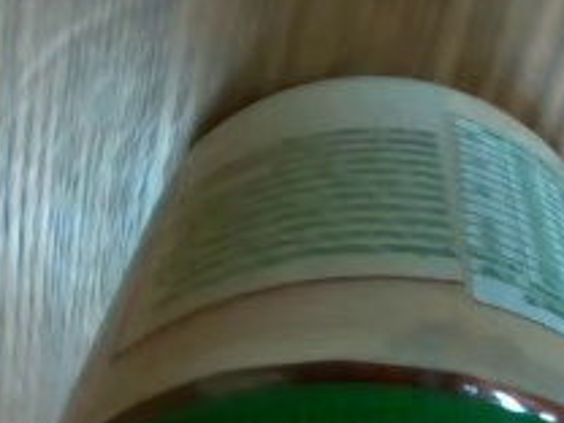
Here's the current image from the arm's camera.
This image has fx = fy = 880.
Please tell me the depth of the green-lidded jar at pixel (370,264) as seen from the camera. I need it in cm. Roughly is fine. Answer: 8
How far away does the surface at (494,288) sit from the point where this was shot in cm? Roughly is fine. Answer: 8
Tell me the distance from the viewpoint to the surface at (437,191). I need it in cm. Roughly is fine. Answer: 9
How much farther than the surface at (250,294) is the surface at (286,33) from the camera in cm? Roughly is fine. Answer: 4
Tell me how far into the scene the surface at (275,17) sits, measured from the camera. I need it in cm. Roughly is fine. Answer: 12
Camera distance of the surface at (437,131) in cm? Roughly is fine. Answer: 11
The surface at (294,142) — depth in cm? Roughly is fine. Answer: 11
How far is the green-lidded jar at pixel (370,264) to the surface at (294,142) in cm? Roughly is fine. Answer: 3
